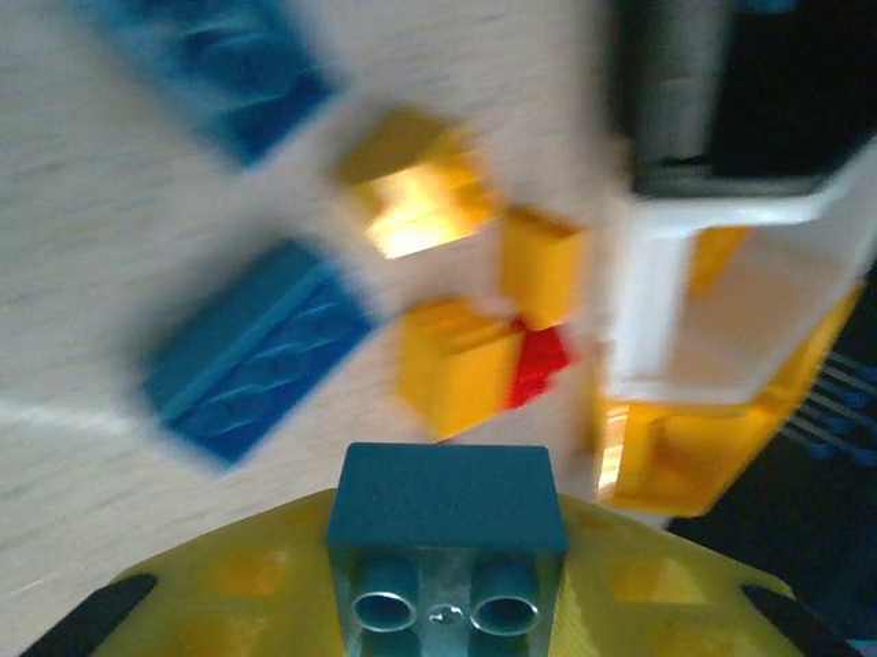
Please, the length of the yellow-orange plastic brick at pixel x=540, y=245? Tell me briefly.
Answer: It's 4.6 centimeters long.
narrower than 6 centimeters, the blue lego at pixel x=236, y=370?
Answer: Yes
Pick the farther one: the blue lego at pixel x=236, y=370 or the yellow-orange plastic brick at pixel x=540, y=245. Tell me briefly.
Answer: Farther: the yellow-orange plastic brick
what is distance between the blue lego at pixel x=236, y=370 and the yellow-orange plastic brick at pixel x=540, y=245
Tell me briefly.
Answer: Roughly 11.5 centimeters.
What gripper opening do I need for the yellow-orange plastic brick at pixel x=540, y=245? Tell me briefly.
Answer: About 3.1 centimeters, judging by the image.
how long is the thing, the blue lego at pixel x=236, y=370
Tell me briefly.
Answer: Around 5.8 centimeters, longest side.
